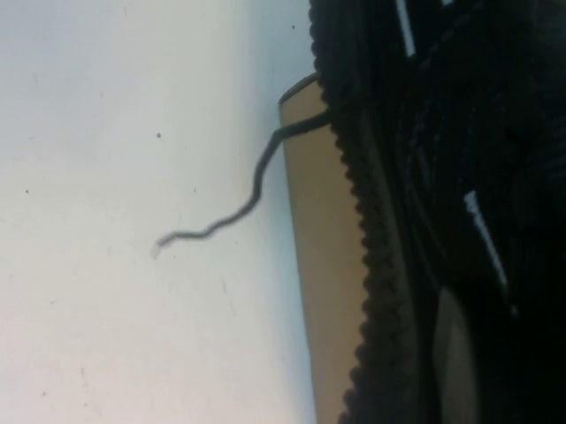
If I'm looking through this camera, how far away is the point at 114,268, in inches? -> 14.1 inches
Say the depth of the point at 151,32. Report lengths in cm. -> 39.8 centimetres
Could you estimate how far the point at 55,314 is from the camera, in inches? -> 13.2 inches
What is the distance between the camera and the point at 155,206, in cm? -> 37.9 centimetres
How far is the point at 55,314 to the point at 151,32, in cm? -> 21.4 centimetres
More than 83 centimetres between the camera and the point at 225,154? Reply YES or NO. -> NO
